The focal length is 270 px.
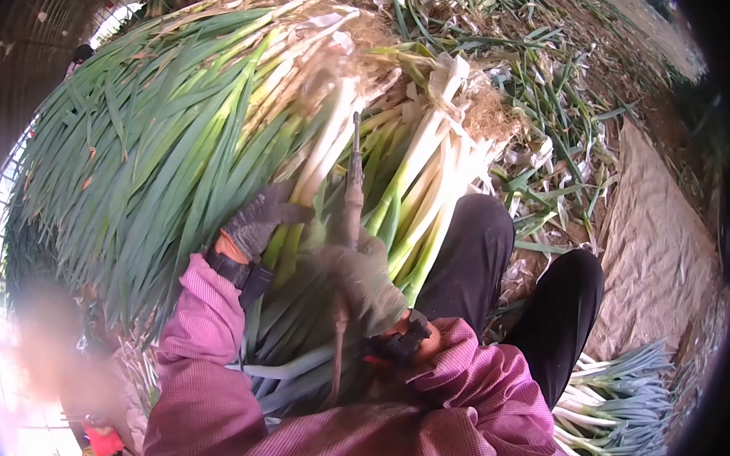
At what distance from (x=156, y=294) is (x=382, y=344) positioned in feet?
1.596

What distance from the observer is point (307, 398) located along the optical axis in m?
0.344

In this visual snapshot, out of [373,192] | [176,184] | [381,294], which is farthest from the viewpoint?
[373,192]

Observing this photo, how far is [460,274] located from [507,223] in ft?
0.410

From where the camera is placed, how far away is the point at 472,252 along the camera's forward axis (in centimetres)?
38.2

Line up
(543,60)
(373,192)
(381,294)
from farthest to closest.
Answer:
(543,60)
(373,192)
(381,294)

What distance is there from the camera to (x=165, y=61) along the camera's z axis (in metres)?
0.309

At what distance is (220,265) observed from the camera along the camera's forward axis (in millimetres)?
305

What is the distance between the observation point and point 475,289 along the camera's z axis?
38.3 centimetres

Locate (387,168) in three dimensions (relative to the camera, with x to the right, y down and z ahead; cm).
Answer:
(4.5, -11.7, 51.9)

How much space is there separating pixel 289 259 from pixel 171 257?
279 mm

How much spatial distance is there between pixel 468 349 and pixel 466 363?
16 mm

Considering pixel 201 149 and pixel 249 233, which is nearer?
pixel 249 233

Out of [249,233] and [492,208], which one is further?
[492,208]

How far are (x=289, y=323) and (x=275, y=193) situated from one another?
0.206m

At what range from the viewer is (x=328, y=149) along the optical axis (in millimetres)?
376

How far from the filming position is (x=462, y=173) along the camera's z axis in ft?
1.444

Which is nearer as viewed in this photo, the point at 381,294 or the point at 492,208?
the point at 381,294

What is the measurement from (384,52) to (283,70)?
21.3 cm

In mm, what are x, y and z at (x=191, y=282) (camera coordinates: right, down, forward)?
(-212, 69, 274)

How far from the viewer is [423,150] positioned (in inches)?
16.42

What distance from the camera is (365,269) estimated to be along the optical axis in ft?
0.866

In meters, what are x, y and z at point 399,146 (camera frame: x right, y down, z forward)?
(0.070, -0.163, 0.514)
